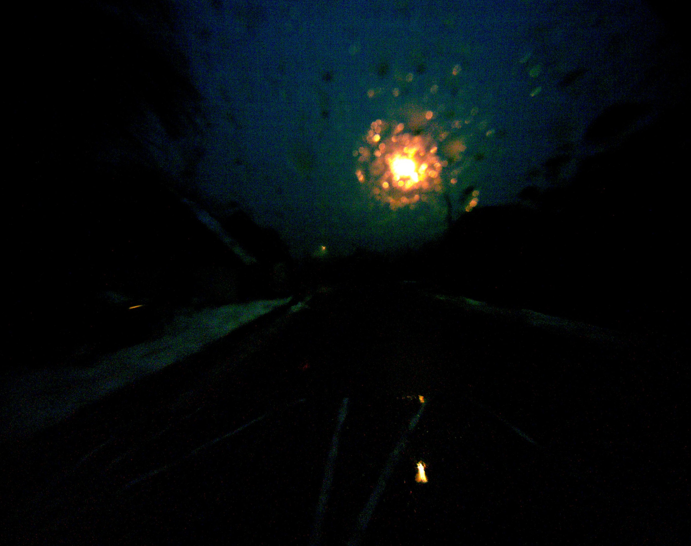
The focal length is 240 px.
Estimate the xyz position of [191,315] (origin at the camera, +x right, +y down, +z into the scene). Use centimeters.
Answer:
(-685, 175, 1071)

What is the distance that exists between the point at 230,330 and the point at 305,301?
28.2ft

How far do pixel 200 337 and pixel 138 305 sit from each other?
149 cm

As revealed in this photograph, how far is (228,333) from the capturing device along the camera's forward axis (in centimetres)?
650

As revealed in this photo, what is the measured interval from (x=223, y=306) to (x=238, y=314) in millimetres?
5475

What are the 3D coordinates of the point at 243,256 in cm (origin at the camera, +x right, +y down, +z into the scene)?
(-679, -129, 1593)

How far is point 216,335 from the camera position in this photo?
20.2ft

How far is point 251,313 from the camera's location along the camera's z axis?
32.2ft

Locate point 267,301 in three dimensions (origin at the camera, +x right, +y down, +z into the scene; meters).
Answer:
(-5.54, 1.76, 16.85)

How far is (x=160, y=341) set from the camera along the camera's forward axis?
18.1 feet

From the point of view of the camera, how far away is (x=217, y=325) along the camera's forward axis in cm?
743

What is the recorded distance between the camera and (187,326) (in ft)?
25.8

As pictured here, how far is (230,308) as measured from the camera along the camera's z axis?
42.2 ft

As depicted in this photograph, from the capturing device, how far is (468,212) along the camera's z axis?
3661 centimetres

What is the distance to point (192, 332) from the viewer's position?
21.8ft
